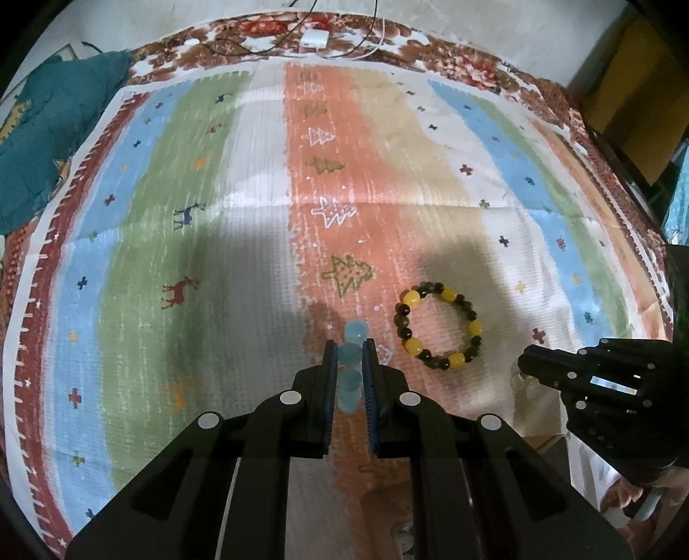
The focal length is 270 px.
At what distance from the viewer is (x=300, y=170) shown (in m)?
0.258

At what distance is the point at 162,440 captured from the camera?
13.0cm

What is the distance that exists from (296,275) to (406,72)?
56.9cm

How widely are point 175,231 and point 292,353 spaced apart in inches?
6.16

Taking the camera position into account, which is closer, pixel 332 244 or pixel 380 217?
pixel 332 244

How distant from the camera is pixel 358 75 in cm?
39.8

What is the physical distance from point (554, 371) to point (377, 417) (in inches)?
5.69

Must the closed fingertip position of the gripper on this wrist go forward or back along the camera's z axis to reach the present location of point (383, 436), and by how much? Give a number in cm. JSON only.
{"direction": "back", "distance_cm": 6.6}

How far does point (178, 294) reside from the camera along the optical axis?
18.1 centimetres

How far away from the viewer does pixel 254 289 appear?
0.643 feet

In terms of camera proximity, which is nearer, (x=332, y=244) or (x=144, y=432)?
(x=144, y=432)

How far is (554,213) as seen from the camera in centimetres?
32.3

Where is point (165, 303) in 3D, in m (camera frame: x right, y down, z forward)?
(-0.148, 0.014, 0.176)

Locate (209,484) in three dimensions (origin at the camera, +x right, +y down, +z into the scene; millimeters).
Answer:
(-34, 48, 44)

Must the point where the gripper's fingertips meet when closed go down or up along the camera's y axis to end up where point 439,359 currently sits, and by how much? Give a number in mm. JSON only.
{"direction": "down", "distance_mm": 24}

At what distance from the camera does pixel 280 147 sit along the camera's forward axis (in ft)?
0.889

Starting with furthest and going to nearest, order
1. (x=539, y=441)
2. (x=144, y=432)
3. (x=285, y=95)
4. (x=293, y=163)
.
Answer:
(x=285, y=95) → (x=293, y=163) → (x=539, y=441) → (x=144, y=432)

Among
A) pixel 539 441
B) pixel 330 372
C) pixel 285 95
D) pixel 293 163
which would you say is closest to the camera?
pixel 330 372

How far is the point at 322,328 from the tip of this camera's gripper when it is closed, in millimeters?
65

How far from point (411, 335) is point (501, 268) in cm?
13.9

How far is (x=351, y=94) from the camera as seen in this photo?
0.355 metres

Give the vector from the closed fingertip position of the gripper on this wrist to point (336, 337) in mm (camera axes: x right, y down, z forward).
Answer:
(-9, 4, 62)

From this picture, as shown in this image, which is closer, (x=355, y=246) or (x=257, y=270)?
(x=257, y=270)

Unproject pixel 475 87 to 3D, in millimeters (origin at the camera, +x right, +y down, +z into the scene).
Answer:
(348, -545, 517)

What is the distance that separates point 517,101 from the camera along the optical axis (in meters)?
0.568

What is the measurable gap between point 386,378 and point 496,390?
6.52 inches

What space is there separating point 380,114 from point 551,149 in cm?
49.9
